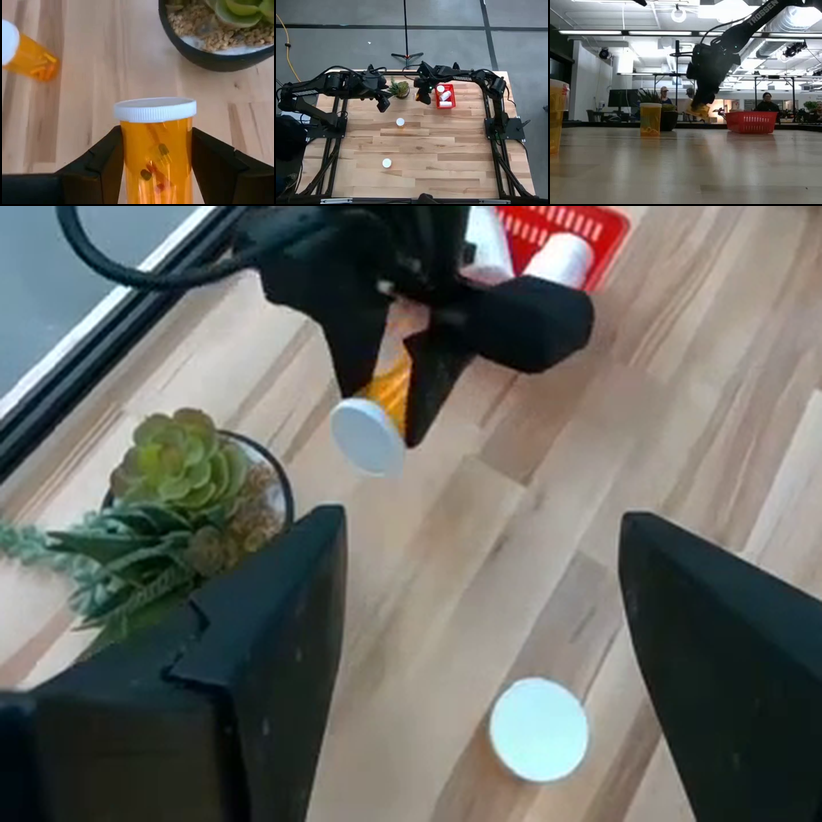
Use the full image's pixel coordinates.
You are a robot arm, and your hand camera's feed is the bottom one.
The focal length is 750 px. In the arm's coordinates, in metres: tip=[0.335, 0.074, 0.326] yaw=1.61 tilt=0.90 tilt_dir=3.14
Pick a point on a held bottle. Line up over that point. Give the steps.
Held bottle: pixel (383, 419)
Where the gripper would land: (418, 782)
Offset right in the picture ≈ -0.021 m
Offset up in the picture ≈ 0.159 m
Picture right, in the arm's axes = (cos(yaw), sin(yaw)) = (cos(1.61), sin(1.61)) = (-0.039, 0.999)
Picture up, in the arm's axes = (-sin(yaw), cos(yaw)) = (-0.999, -0.039)
Move = offset right × picture right + offset up × picture up = -0.021 × (-0.039, 0.999) + 0.159 × (-0.999, -0.039) = (-0.158, -0.027) m
Target = tip + move = (0.335, 0.074) + (-0.158, -0.027) = (0.177, 0.047) m
Length of the move = √((-0.158)² + (-0.027)²) = 0.160 m
Lined up before the move (within 0.02 m)? 0.160 ≥ 0.02, so no
